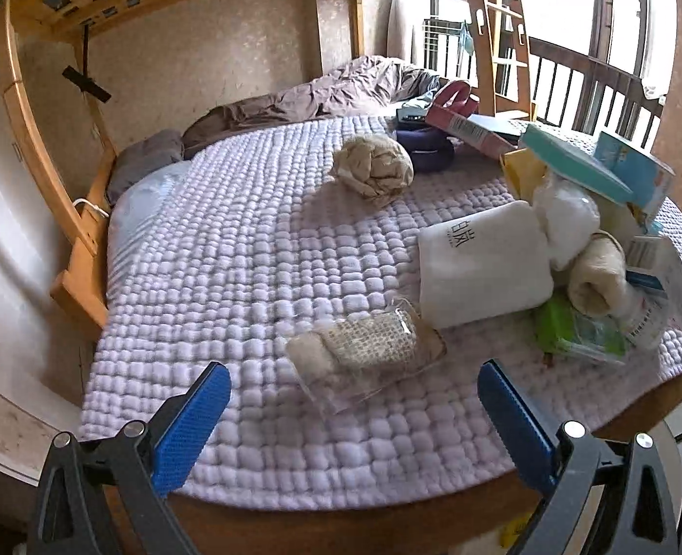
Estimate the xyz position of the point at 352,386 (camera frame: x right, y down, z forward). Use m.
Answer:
(0.005, 0.047, 0.123)

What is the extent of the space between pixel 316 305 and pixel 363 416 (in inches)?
2.52

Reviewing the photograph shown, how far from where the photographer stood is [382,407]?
119 mm

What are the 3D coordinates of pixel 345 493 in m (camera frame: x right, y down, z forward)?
(0.001, 0.085, 0.096)

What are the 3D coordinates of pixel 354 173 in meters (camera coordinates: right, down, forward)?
(0.009, -0.071, 0.198)

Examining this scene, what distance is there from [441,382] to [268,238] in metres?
0.14

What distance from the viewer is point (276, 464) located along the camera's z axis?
105mm

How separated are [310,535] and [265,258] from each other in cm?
15.6

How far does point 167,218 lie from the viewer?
23.2cm

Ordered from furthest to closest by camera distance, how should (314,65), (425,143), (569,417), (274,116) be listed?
(314,65)
(274,116)
(425,143)
(569,417)

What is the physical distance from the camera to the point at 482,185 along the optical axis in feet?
0.75

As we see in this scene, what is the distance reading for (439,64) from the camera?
2.04 m

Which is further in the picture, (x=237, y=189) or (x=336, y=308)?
(x=237, y=189)

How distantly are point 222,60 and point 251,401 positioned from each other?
7.539 ft

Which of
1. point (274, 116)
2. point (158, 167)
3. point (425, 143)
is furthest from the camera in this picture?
point (274, 116)

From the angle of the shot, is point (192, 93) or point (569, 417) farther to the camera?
point (192, 93)

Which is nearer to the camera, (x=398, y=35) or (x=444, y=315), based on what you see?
(x=444, y=315)

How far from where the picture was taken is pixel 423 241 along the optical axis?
0.530 feet

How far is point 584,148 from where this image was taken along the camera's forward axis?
0.30 m

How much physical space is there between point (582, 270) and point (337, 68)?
2393 mm

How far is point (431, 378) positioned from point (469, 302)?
38 mm

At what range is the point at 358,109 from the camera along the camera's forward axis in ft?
4.75

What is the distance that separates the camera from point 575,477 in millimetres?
40
